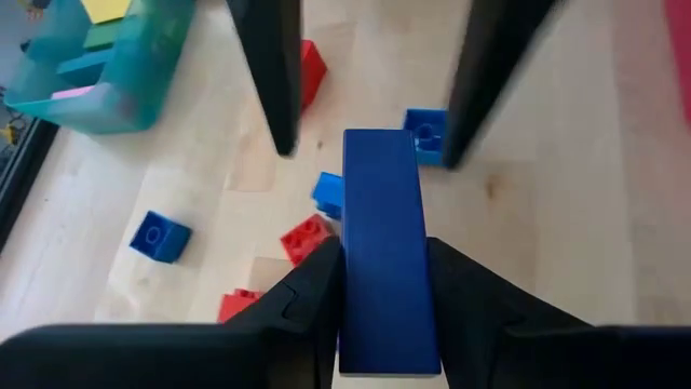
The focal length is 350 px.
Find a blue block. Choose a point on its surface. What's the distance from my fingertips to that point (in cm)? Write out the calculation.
Where the fingertips would meet: pixel (380, 259), depth ≈ 11.0 cm
Blue block: pixel (387, 329), depth ≈ 8.6 cm
Ahead = object depth - fingertip depth = 8.6 - 11.0 = -2.4 cm
Right of the fingertips ≈ -0.1 cm
Down from the fingertips ≈ 1.3 cm
Distance = √(ahead² + right² + down²) = √((-2.4)² + (-0.1)² + 1.3²) = 2.7 cm
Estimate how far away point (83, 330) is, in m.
0.036
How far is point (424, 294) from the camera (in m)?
0.091
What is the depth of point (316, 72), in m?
0.291
